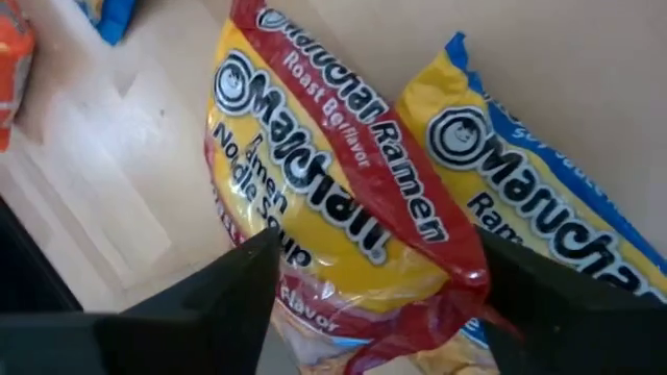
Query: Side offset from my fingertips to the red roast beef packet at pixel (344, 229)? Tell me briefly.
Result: That's 0.8 centimetres left.
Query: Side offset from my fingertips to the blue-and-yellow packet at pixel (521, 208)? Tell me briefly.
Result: That's 5.3 centimetres right.
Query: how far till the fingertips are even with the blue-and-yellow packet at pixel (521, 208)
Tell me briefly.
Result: 0.9 centimetres.
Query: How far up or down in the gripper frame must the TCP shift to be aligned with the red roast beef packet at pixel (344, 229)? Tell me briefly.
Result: That's 1.1 centimetres up, gripper frame.
